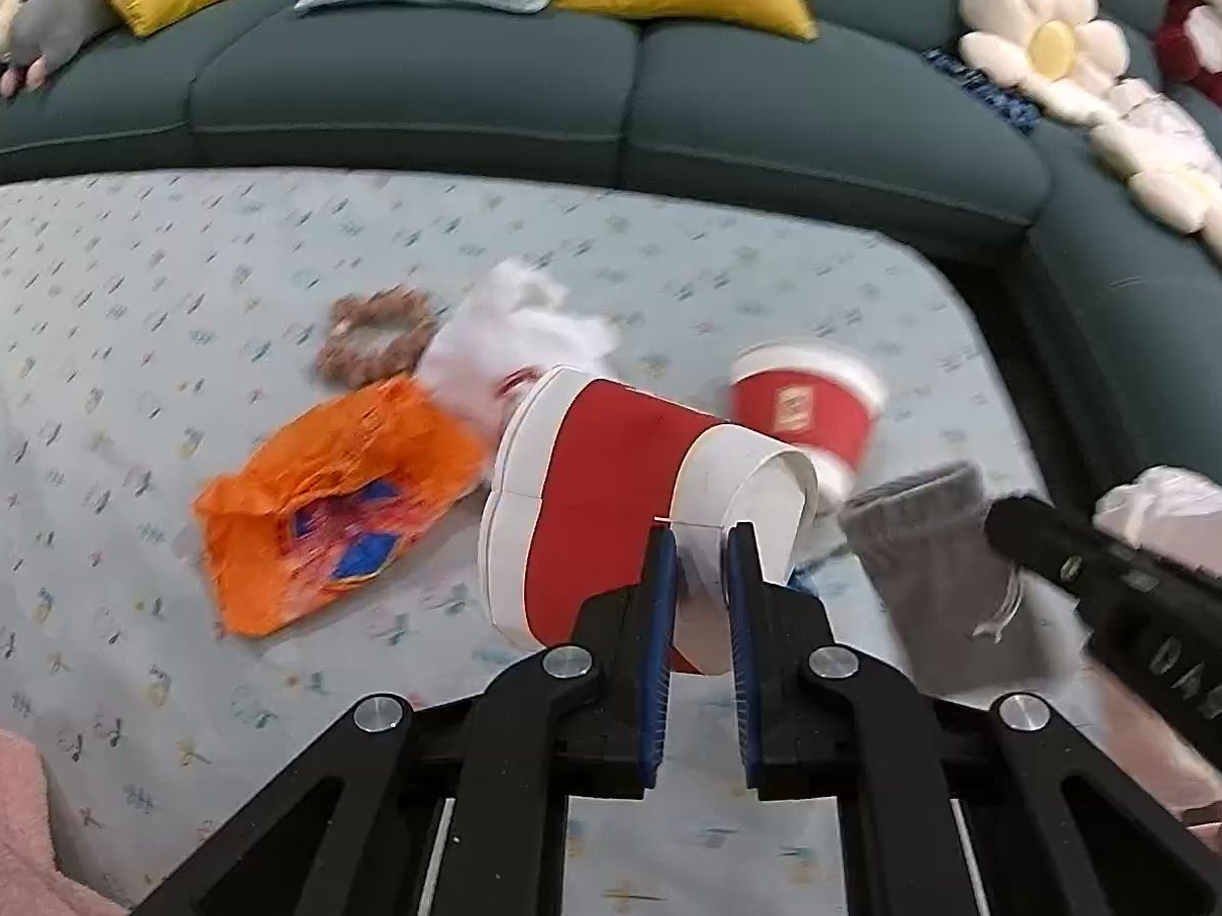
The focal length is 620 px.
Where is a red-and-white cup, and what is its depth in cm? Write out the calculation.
Position in the image: (812, 396)
Endpoints: (755, 346), (863, 454)
Size in pixels = sqrt((863 - 755)^2 + (454 - 346)^2) = 153 px
Actual size ≈ 8.4 cm
Depth = focal length * actual size / size in pixels = 620 * 8.4 / 153 = 34.0 cm
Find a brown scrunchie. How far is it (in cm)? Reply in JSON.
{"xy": [352, 369], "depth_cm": 30.2}
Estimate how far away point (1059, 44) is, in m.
1.151
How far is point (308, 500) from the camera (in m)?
0.240
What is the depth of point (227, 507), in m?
0.217
